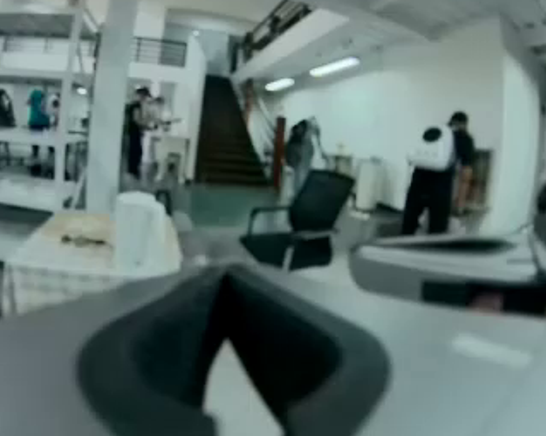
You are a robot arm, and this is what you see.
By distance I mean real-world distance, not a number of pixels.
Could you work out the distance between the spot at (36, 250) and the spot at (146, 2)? They're about 8199 mm apart.
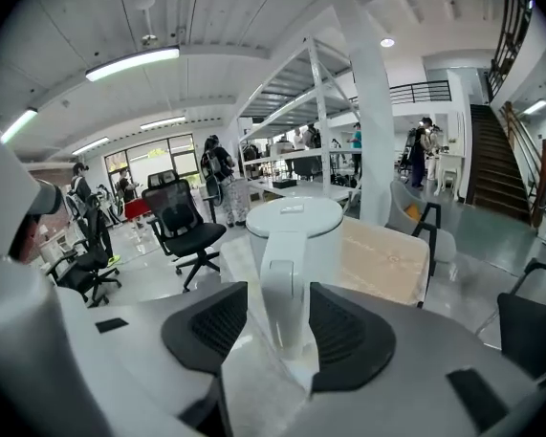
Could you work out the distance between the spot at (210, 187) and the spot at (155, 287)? They're about 1436 mm apart.
